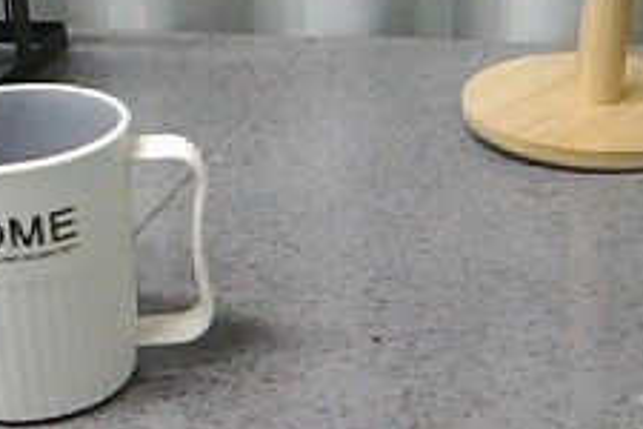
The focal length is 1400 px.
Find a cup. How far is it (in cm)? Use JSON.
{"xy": [10, 173], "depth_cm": 43.6}
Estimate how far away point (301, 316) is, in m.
0.535
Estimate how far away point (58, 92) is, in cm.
49.8
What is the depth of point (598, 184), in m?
0.624
